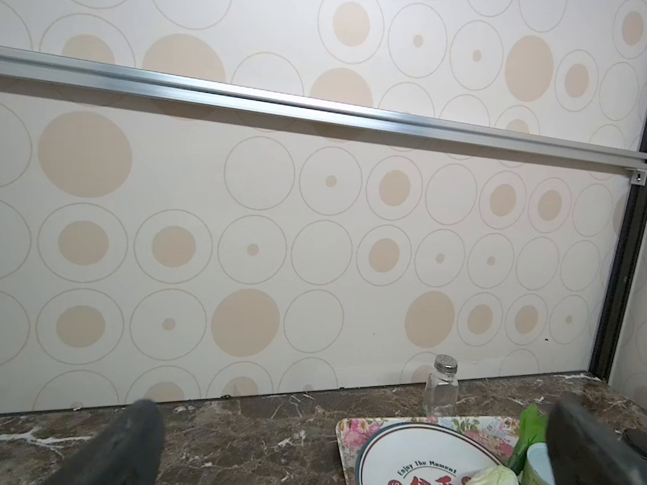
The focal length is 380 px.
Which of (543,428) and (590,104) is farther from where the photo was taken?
(590,104)

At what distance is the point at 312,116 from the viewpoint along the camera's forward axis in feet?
1.762

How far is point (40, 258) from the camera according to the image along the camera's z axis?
1.757ft

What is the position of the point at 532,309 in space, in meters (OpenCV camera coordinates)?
(0.432, 0.127, 0.769)

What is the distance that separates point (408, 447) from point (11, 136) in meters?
0.623

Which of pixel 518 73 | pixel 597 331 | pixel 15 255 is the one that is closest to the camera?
pixel 15 255

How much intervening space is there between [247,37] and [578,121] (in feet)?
2.035

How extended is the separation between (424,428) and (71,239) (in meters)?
0.536

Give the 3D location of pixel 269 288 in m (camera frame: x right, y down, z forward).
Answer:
(-0.083, 0.066, 0.626)

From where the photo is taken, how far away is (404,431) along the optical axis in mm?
534

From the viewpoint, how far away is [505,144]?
2.060ft

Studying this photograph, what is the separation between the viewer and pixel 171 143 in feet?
1.757

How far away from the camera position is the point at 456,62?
0.596 meters

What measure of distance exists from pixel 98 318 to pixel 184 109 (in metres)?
0.300

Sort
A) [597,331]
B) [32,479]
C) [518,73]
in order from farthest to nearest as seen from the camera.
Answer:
[597,331] > [518,73] > [32,479]

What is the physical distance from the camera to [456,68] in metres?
0.599

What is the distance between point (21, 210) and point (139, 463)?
55.0 cm

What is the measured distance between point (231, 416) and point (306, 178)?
0.336 metres

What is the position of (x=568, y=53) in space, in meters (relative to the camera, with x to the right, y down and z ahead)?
(0.448, -0.325, 0.638)

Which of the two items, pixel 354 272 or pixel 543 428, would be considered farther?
pixel 354 272

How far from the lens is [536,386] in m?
0.724

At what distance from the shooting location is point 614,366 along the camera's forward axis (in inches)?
31.90

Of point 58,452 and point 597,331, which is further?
point 597,331
